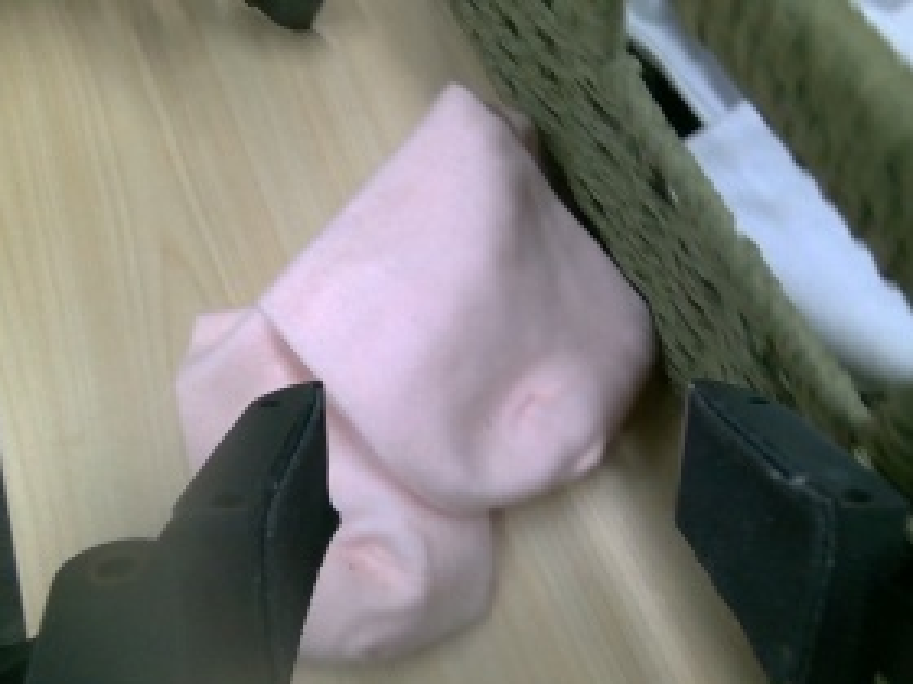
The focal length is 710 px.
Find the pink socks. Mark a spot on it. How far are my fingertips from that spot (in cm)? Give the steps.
Where the fingertips would meet: at (498, 431), depth ≈ 11.2 cm
Pink socks: at (454, 356), depth ≈ 17.1 cm
Ahead = object depth - fingertip depth = 17.1 - 11.2 = 5.9 cm
Right of the fingertips ≈ -0.6 cm
Down from the fingertips ≈ -1.5 cm
Distance = √(ahead² + right² + down²) = √(5.9² + (-0.6)² + (-1.5)²) = 6.1 cm
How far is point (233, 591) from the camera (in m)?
0.070
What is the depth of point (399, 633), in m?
0.166
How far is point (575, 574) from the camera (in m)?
0.175
